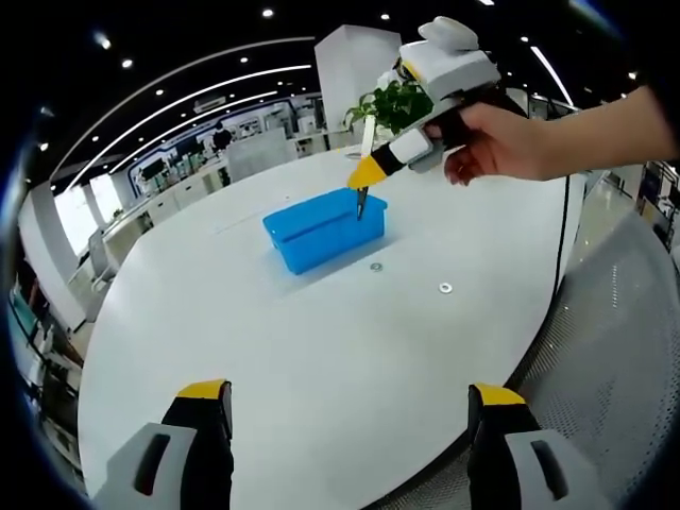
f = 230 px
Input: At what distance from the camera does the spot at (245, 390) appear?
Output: 7.2 inches
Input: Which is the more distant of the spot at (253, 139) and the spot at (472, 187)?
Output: the spot at (253, 139)
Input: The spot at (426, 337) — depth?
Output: 8.1 inches
